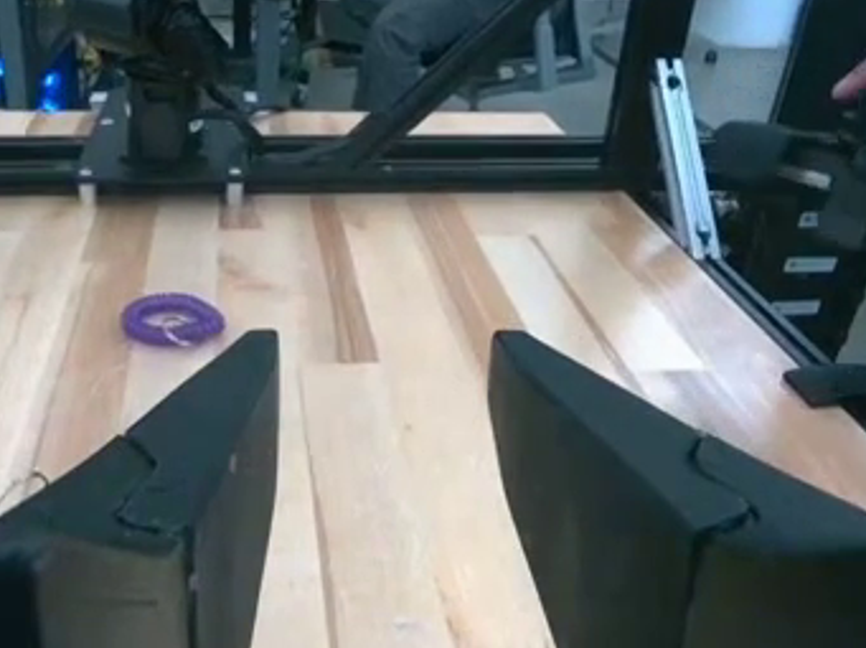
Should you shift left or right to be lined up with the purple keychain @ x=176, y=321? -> Left.
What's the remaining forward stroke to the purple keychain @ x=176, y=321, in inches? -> ~12.8 inches.
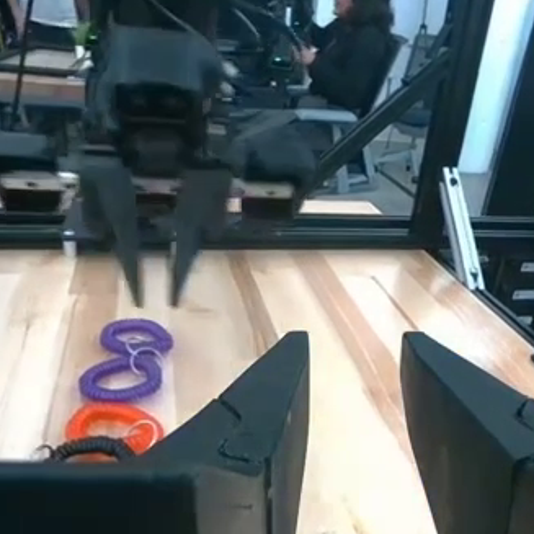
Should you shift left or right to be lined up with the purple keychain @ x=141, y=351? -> Left.
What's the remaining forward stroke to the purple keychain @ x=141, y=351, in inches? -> ~10.3 inches.
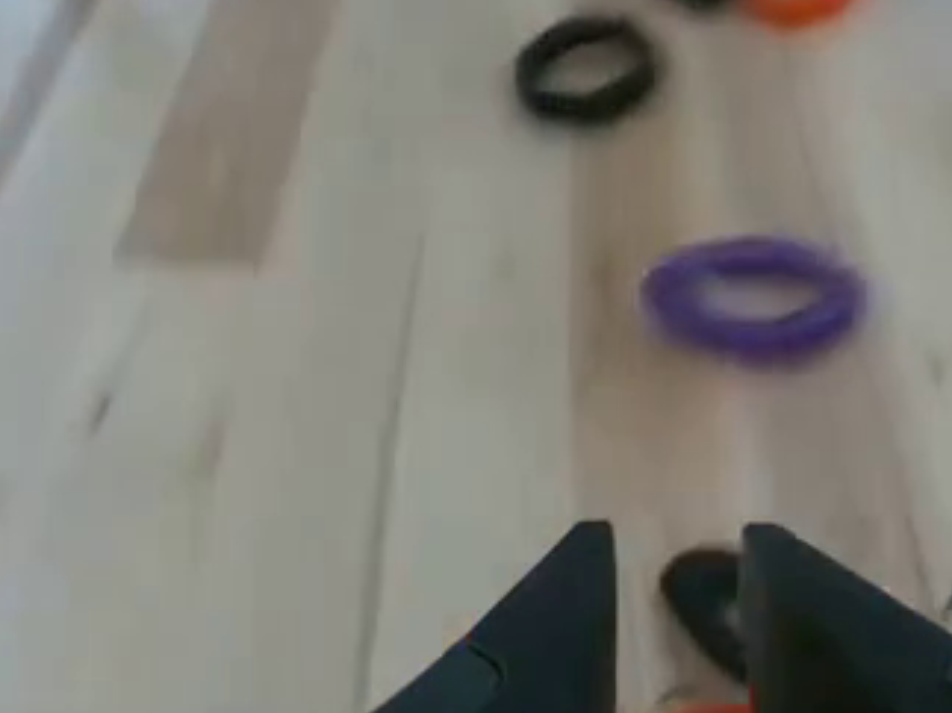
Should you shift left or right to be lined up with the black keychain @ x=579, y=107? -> Left.
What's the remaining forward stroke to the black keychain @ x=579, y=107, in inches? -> ~8.7 inches.
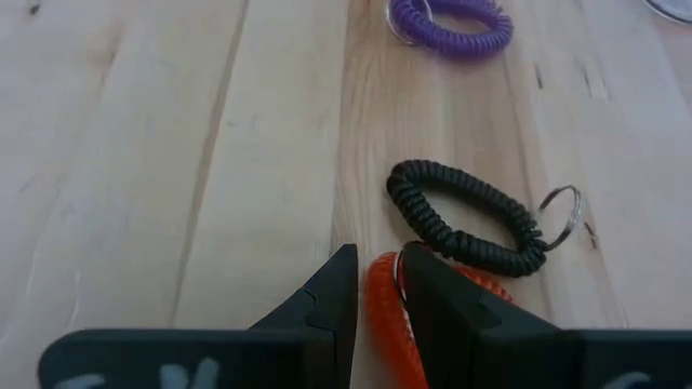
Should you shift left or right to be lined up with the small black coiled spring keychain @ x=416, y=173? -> Right.
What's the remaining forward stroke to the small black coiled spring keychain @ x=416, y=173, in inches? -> ~1.0 inches.
